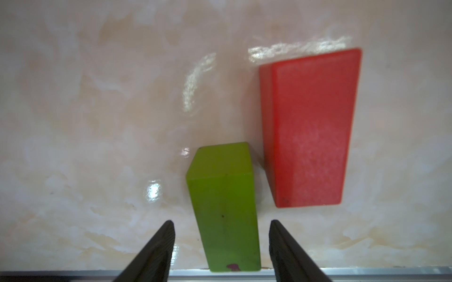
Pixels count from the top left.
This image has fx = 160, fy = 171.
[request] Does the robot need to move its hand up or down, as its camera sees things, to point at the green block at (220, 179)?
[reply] up
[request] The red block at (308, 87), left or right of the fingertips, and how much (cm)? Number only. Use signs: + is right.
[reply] +3.0
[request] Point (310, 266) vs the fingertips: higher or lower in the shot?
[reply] lower
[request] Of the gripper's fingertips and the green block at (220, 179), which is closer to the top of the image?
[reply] the green block at (220, 179)
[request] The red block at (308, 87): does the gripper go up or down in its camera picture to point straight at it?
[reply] up
